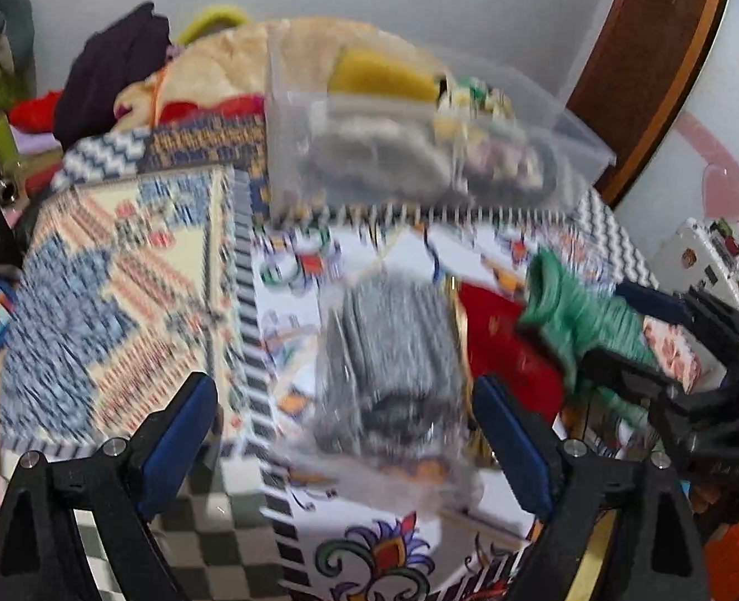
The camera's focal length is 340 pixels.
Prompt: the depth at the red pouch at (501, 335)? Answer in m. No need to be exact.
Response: 0.15 m

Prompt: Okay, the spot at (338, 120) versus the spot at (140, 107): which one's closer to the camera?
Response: the spot at (338, 120)

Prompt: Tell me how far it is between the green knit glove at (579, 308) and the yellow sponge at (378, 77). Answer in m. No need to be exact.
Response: 0.16 m

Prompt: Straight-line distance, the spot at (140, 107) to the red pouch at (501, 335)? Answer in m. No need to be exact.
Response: 0.62 m

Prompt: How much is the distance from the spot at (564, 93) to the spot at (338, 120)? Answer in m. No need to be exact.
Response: 2.50 m

